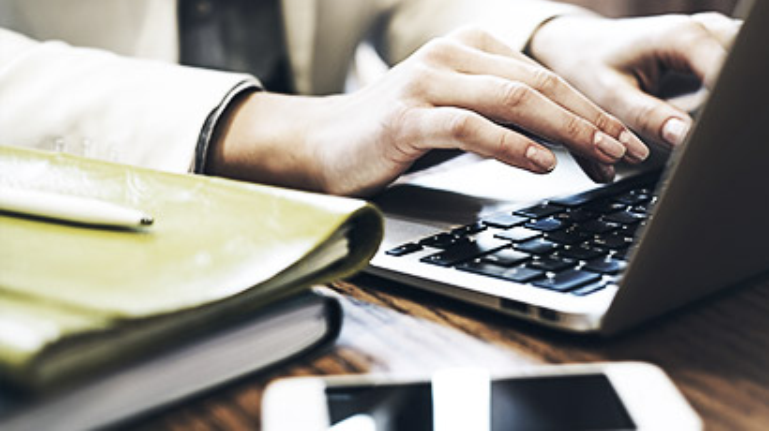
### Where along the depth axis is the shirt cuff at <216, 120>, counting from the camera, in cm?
It's roughly 92.4cm from the lens.

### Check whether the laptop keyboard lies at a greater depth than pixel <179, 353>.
yes

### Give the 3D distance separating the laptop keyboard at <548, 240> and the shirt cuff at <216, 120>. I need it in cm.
My estimate is 27.8cm.

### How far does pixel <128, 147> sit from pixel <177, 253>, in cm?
Around 31.9cm, point to point.

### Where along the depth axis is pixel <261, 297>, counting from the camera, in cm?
It's roughly 63.7cm from the lens.

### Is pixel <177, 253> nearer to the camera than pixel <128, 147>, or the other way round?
It looks like pixel <177, 253> is nearer.

